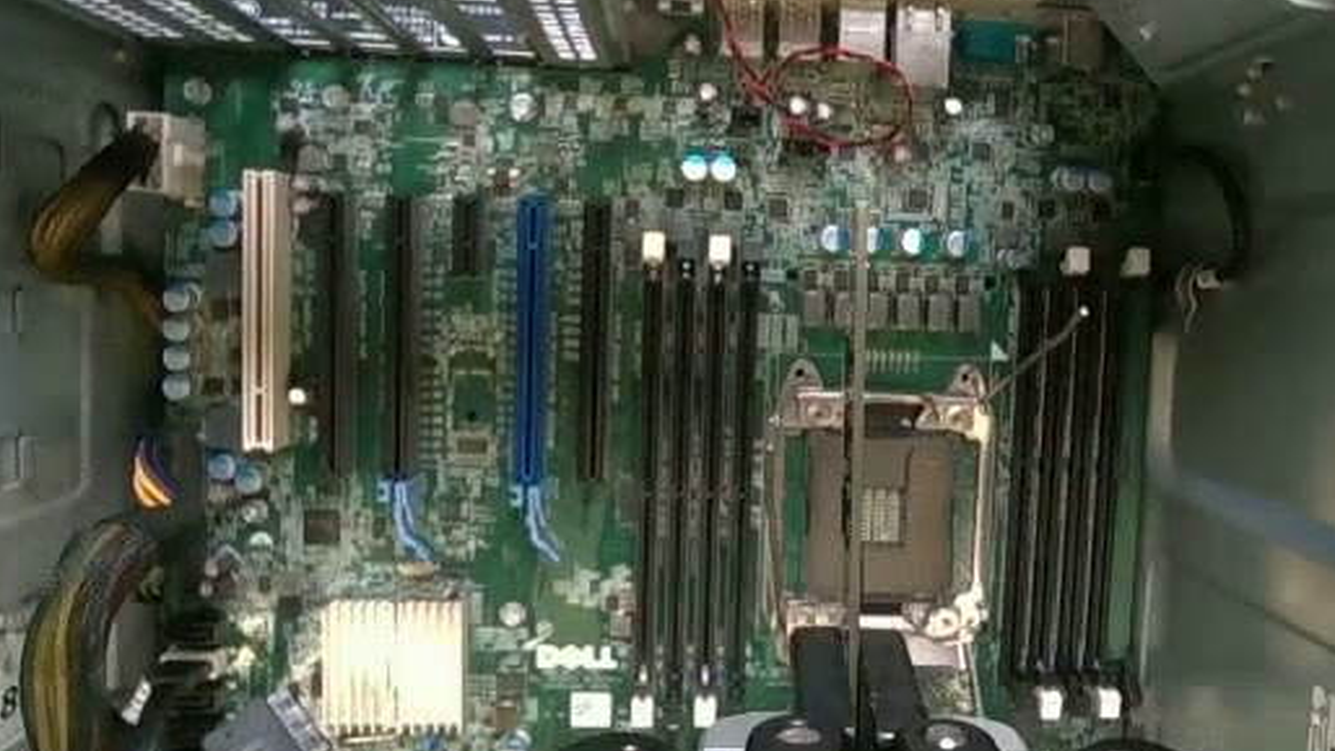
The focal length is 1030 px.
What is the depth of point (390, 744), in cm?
33.7
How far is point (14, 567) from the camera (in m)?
0.268
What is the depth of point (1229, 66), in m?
0.272
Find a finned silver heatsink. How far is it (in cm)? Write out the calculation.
Position in the image: (393, 666)
Endpoints: (323, 666), (466, 666)
Size in pixels = 466 − 323 = 143 px
Physical size ≈ 4.7 cm
Depth = focal length × physical size / size in pixels = 1030 × 4.7 / 143 = 33.9 cm
